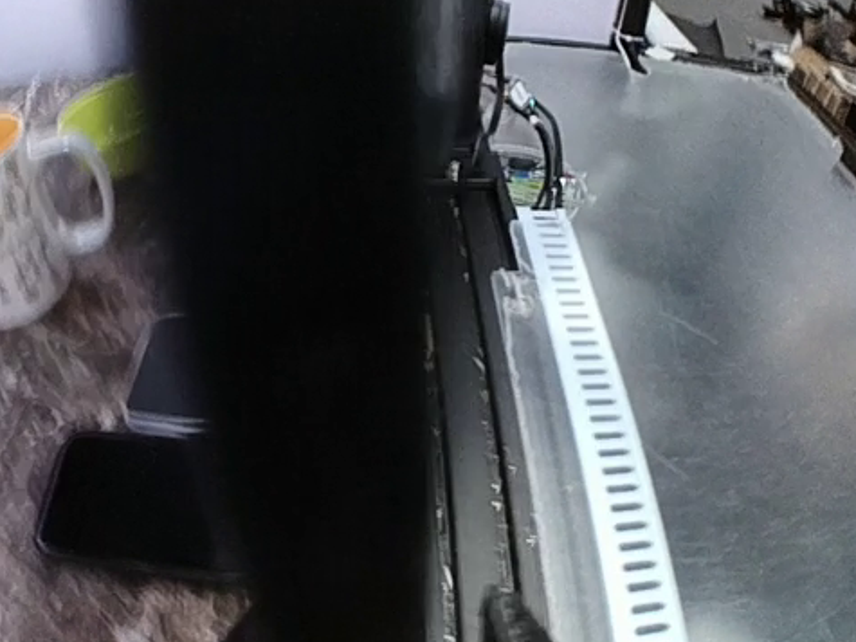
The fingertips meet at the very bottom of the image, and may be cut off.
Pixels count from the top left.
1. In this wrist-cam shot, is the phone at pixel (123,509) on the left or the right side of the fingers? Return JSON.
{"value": "left"}
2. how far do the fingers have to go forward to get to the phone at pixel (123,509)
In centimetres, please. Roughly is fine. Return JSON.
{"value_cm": 14}
